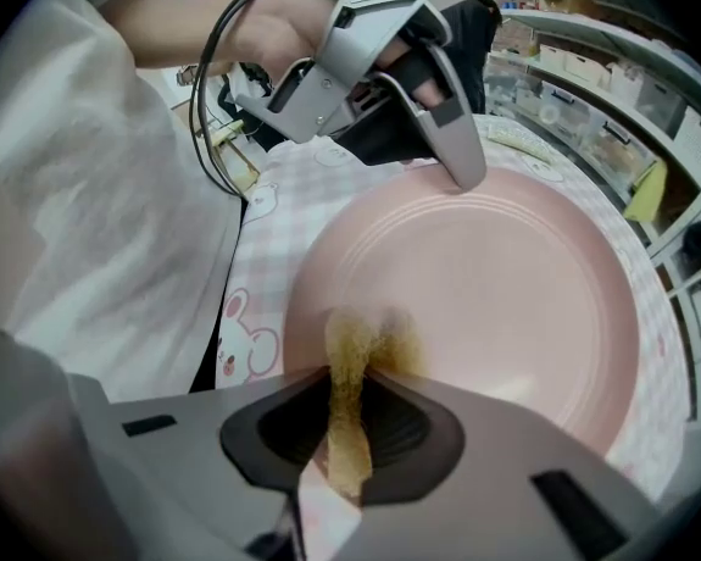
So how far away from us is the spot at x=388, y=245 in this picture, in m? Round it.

Approximately 0.14 metres.

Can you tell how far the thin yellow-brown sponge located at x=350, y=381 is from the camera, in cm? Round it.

Approximately 10 centimetres.

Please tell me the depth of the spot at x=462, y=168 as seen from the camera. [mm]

Approximately 104 millimetres.

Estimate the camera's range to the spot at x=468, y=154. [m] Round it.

Approximately 0.09 metres.

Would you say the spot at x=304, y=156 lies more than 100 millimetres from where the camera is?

Yep.

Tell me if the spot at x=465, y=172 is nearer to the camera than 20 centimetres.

Yep.

